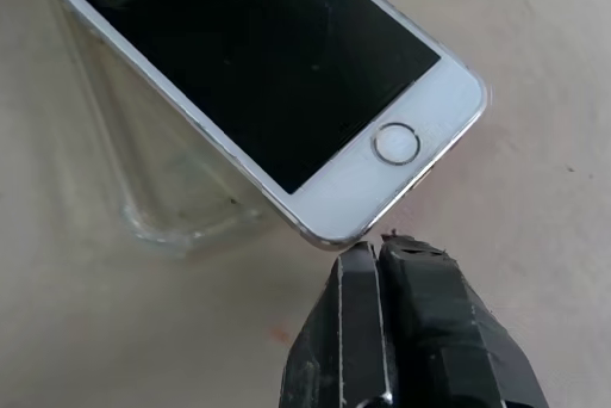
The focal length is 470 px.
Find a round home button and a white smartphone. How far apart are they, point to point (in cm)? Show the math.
Round home button: at (394, 142), depth ~ 10.6 cm
White smartphone: at (331, 100), depth ~ 10.7 cm
Difference across the image ~ 1.7 cm
Depth difference = 10.7 - 10.6 = 0.1 cm
Straight-line distance = sqrt(difference across the image**2 + depth difference**2) = sqrt(1.7**2 + 0.1**2) = 1.7 cm
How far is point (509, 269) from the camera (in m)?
0.12
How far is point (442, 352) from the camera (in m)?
0.06
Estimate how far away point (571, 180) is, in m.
0.12
